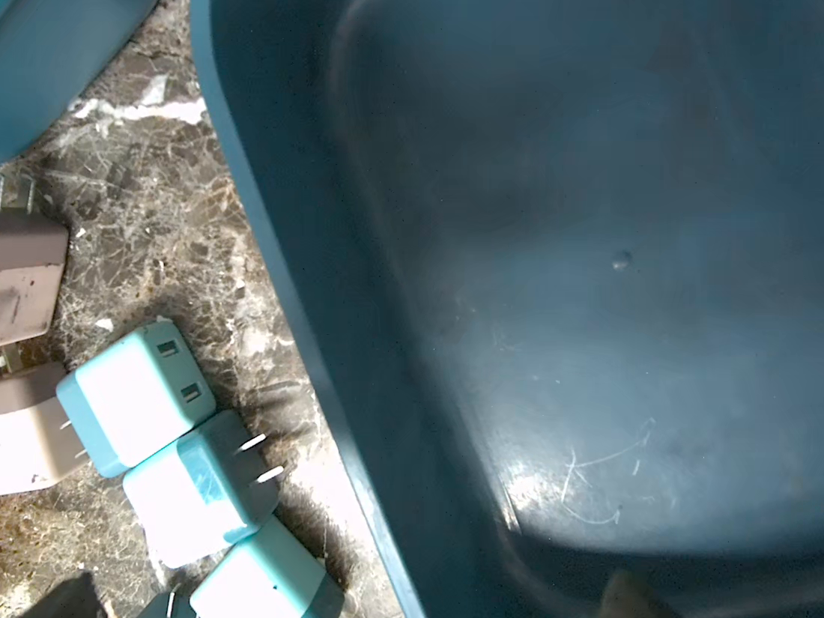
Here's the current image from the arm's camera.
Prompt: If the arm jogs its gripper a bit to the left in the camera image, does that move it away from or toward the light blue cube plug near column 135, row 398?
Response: toward

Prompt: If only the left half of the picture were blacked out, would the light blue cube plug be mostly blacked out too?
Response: yes

